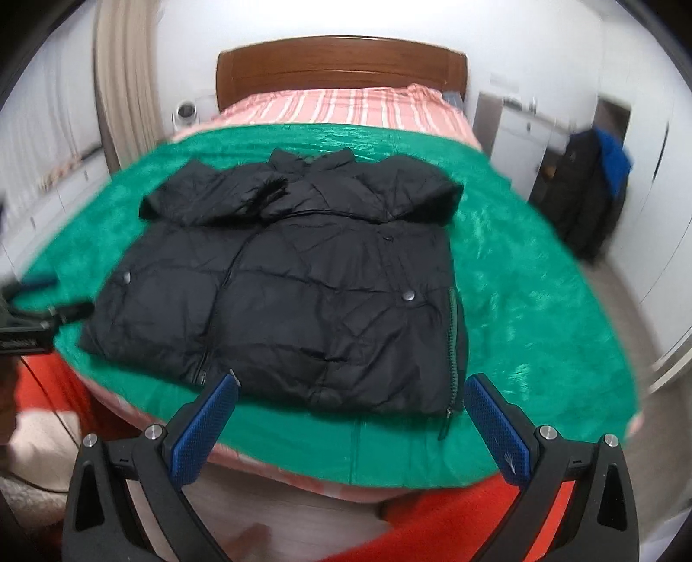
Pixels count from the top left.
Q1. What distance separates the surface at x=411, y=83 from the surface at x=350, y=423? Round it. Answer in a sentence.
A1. That's roughly 81 inches.

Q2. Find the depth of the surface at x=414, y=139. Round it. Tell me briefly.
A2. Maybe 33 inches.

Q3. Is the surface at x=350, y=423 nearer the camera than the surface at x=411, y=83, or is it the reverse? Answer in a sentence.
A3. The surface at x=350, y=423 sits closer.

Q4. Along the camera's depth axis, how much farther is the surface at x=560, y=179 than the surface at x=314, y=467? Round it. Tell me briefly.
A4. Around 36 inches deeper.

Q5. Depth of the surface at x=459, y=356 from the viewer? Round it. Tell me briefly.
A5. 8 inches.

